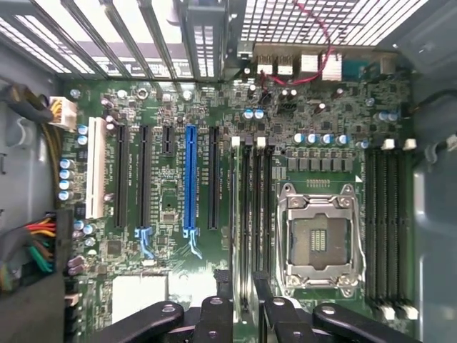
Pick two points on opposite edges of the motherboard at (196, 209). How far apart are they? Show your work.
Real size ≈ 30.4 cm
Opposite edges: (74, 211), (411, 207)
Size in the image = √((411 − 74)² + (211 − 207)²) = 337 px
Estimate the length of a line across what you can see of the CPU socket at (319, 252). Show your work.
Real size ≈ 8.3 cm
Opposite edges: (318, 287), (321, 194)
Size in the image = √((321 − 318)² + (287 − 194)²) = 93 px
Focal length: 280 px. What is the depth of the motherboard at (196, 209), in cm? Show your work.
Depth = focal length × real size ÷ size in the image = 280 × 30.4 ÷ 337 = 25.3 cm
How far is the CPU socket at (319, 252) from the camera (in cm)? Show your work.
Depth = focal length × real size ÷ size in the image = 280 × 8.3 ÷ 93 = 25.0 cm
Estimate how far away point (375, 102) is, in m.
0.26
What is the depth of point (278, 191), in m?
0.25
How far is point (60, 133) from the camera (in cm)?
24.4
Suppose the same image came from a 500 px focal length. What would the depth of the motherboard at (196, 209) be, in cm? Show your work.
Depth = focal length × real size ÷ size in the image = 500 × 30.4 ÷ 337 = 45.1 cm
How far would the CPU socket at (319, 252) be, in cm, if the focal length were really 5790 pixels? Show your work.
Depth = focal length × real size ÷ size in the image = 5790 × 8.3 ÷ 93 = 516.7 cm
